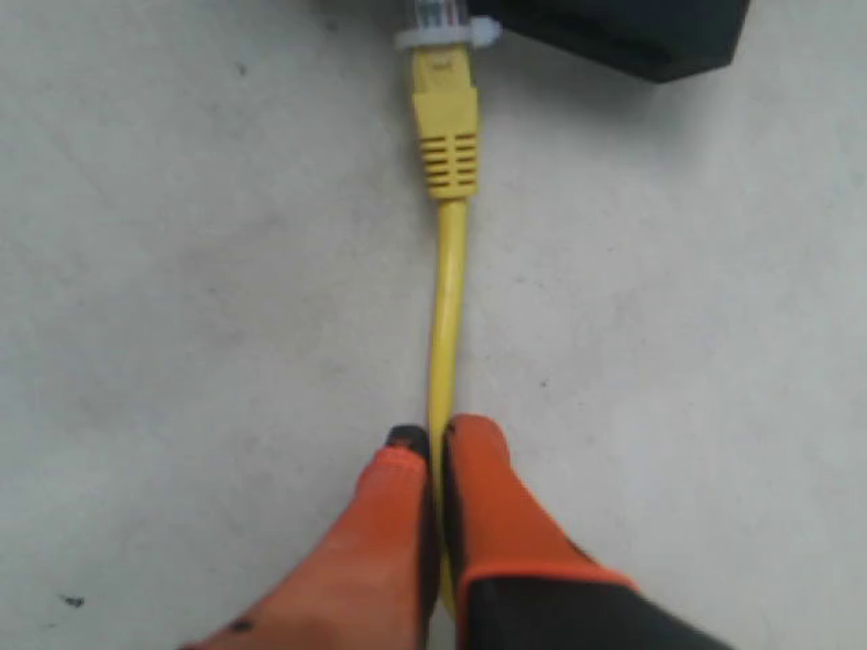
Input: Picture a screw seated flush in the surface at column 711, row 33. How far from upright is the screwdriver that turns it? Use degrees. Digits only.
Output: 13
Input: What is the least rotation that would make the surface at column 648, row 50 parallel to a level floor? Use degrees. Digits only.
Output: 78
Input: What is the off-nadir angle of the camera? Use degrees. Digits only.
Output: 16
